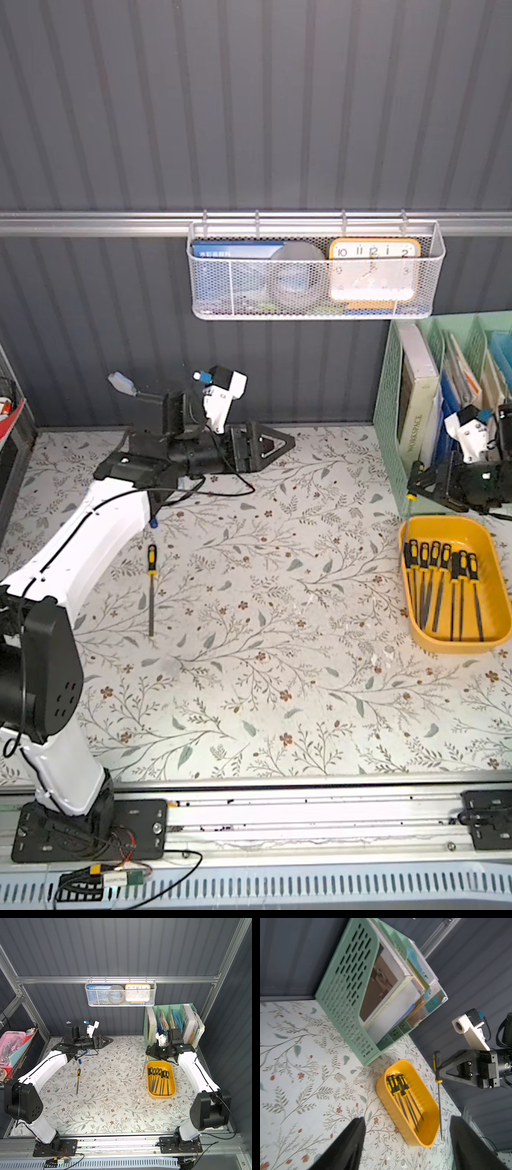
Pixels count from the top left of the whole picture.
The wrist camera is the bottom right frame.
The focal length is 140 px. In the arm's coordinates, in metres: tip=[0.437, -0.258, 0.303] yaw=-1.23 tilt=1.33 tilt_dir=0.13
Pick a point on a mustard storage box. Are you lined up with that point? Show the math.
Mustard storage box: at (389, 1110)
Spot straight below the gripper: (301, 1167)
Gap right in the picture ≈ 0.166 m
Gap up in the picture ≈ 0.128 m
Picture right, in the arm's axes = (cos(yaw), sin(yaw)) = (cos(-1.23), sin(-1.23)) = (0.334, -0.942)
Picture up, in the arm's axes = (-sin(yaw), cos(yaw)) = (0.942, 0.334)
Move = gap right * picture right + gap up * picture up = 0.166 * (0.334, -0.942) + 0.128 * (0.942, 0.334) = (0.176, -0.114) m
Target = tip + move = (0.437, -0.258) + (0.176, -0.114) = (0.613, -0.372) m
Length of the move = sqrt(0.176^2 + (-0.114)^2) = 0.210 m
Lined up (within 0.02 m)? 0.210 >= 0.02, so no
